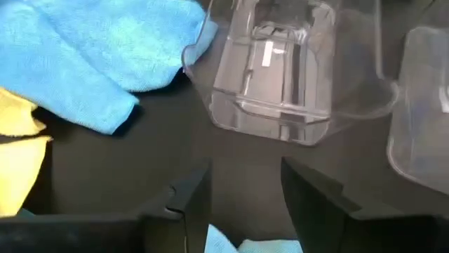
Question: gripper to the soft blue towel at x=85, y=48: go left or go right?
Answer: Left.

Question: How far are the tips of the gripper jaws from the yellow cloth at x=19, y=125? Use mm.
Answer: 282 mm.

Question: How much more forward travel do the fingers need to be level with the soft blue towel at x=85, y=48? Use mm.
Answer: 193 mm.

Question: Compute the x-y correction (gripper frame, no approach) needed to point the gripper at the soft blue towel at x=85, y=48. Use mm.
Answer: Left 181 mm and up 50 mm.

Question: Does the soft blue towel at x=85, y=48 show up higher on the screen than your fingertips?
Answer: Yes.

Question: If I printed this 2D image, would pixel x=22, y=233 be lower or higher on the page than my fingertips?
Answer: Lower.

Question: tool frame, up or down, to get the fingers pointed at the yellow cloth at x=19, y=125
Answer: Down.

